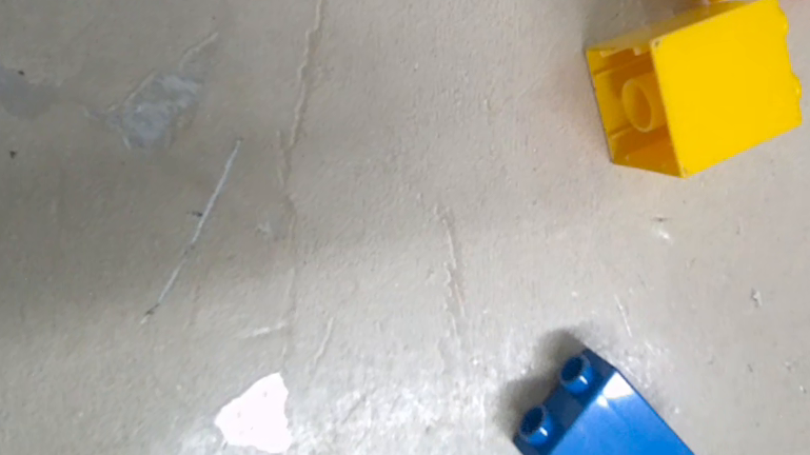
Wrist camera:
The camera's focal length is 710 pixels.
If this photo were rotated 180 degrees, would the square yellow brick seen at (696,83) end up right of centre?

no

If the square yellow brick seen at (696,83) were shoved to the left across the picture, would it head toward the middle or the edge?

the middle

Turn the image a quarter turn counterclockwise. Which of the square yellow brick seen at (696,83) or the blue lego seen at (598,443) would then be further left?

the square yellow brick

